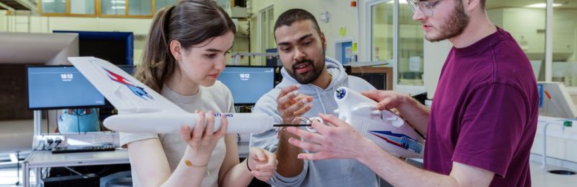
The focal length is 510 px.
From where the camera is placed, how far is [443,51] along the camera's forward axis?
249 inches

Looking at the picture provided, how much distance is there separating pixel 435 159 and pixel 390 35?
6.87m

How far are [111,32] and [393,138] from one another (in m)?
3.03

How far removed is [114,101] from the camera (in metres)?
1.13

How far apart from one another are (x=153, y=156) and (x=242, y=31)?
12.6 meters

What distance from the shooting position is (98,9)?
10969 mm

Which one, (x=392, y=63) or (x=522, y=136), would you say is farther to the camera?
(x=392, y=63)

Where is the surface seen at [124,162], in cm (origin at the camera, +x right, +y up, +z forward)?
(-101, -43, 314)

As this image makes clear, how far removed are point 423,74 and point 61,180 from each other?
5.15 meters

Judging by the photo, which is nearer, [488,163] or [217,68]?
[488,163]

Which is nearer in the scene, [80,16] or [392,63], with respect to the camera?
[392,63]

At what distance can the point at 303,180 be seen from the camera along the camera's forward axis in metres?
1.71

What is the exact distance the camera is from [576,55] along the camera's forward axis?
5.29 meters

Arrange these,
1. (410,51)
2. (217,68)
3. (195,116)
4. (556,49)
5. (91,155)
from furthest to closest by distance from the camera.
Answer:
1. (410,51)
2. (556,49)
3. (91,155)
4. (217,68)
5. (195,116)

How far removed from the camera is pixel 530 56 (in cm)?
562

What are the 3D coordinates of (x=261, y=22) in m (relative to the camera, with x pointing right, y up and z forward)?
(-0.69, 1.80, 13.00)

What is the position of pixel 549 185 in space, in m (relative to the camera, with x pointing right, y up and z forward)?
(1.40, -0.50, 2.74)

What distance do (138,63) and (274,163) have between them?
1.61 ft

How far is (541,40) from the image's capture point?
18.1ft

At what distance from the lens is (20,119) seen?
385 cm

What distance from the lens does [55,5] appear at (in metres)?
10.8

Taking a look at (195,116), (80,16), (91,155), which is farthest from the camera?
(80,16)

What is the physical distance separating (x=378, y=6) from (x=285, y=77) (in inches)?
253
